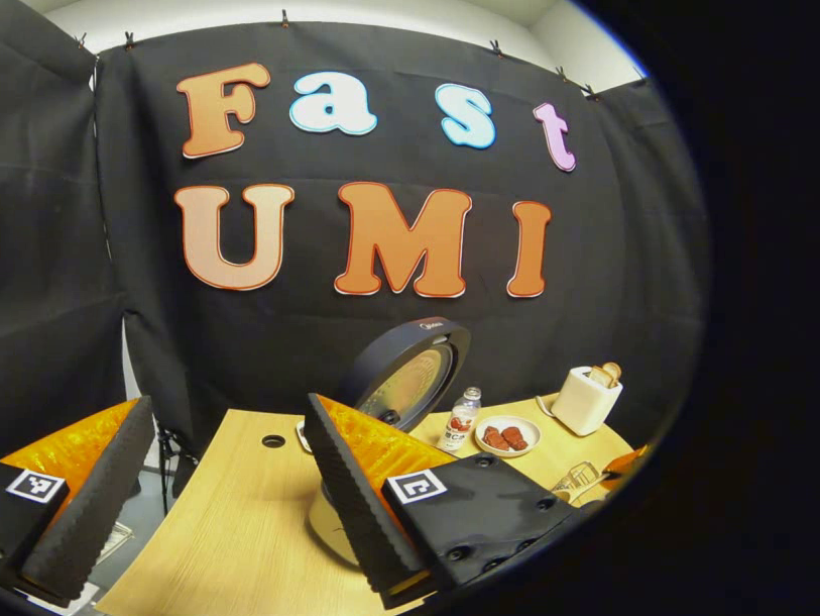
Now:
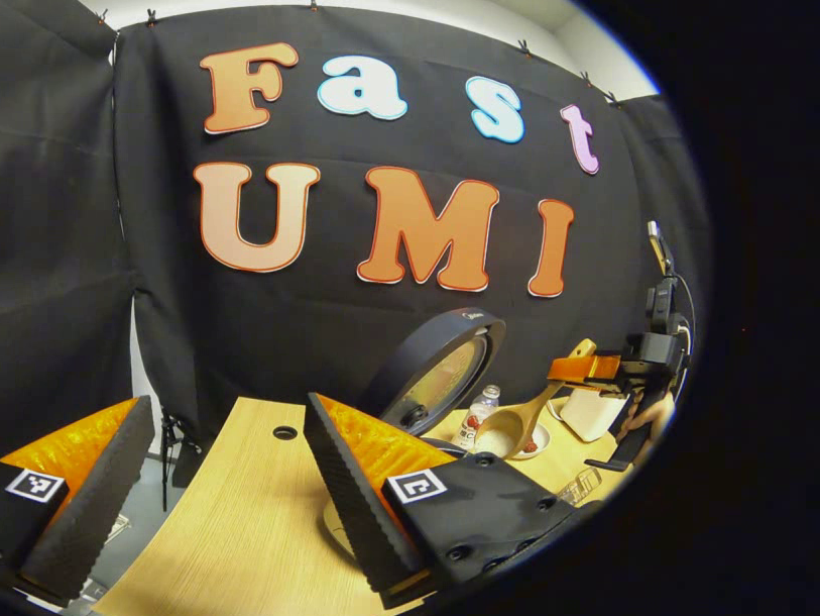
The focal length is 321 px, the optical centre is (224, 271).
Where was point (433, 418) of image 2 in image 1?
[407, 422]
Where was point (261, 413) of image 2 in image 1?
[250, 423]
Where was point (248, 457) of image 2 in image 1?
[238, 465]
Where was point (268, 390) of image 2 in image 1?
[256, 401]
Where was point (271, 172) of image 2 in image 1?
[248, 193]
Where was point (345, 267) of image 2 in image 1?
[323, 281]
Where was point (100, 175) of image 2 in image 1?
[85, 201]
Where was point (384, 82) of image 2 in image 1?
[354, 97]
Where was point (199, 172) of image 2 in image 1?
[179, 196]
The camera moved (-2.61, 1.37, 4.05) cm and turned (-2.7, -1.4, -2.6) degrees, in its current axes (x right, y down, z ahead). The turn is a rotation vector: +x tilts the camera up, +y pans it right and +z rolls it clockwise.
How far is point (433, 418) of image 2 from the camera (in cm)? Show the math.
Match in image 1: (407, 422)
Lens distortion: too large to triangulate
Depth ≈ 34.7 cm
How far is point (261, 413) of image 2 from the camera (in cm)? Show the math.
Match in image 1: (250, 423)
Lens distortion: too large to triangulate
Depth ≈ 77.0 cm
